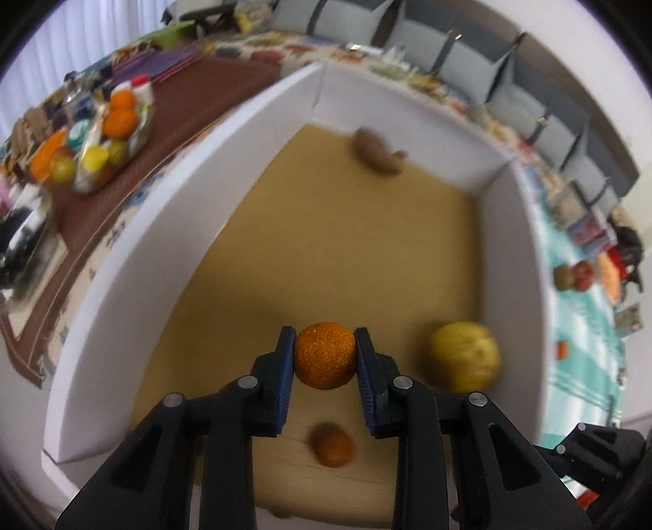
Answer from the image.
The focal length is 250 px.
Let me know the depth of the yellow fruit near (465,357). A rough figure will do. 7 inches
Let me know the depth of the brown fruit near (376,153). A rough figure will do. 11 inches
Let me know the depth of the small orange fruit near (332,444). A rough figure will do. 6 inches
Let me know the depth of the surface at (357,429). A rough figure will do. 7 inches
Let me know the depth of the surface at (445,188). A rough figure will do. 13 inches
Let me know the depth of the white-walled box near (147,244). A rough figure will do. 5 inches
